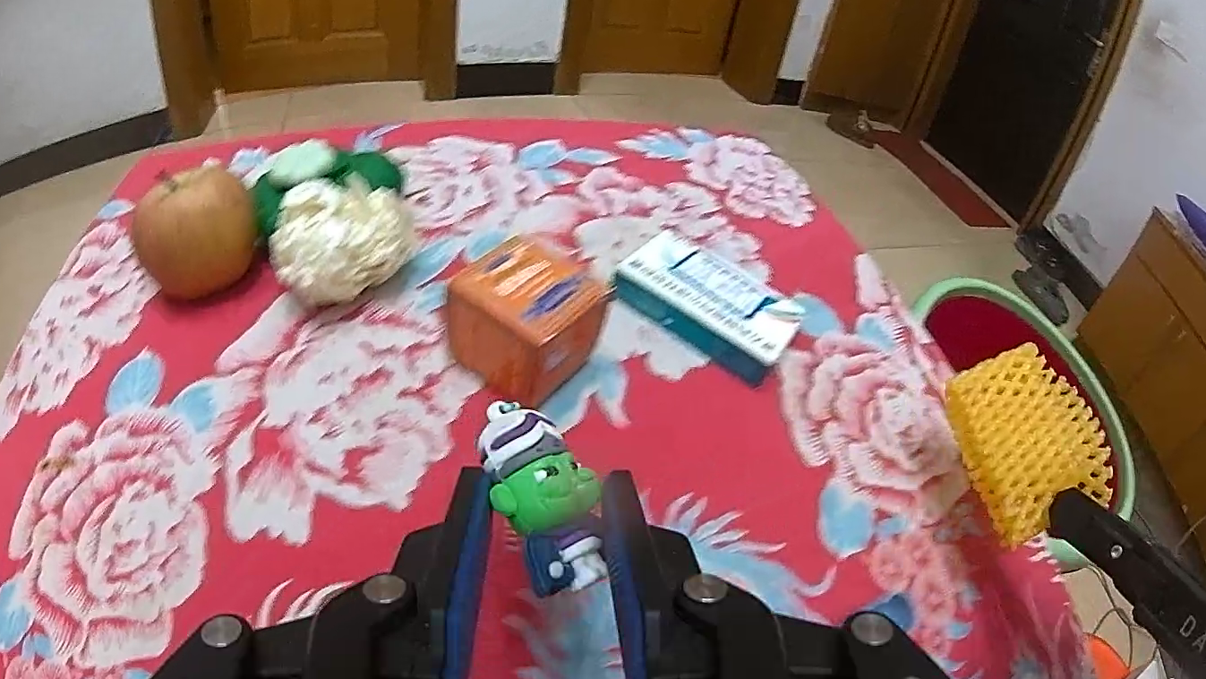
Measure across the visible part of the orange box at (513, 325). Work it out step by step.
Actual span ≈ 5.9 cm
Edge pixels: (477, 372), (568, 256)
Span in pixels = √((568 − 477)² + (372 − 256)²) = 147 px
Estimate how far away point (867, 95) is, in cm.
215.0
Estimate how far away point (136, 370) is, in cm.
21.0
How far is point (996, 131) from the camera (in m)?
1.844
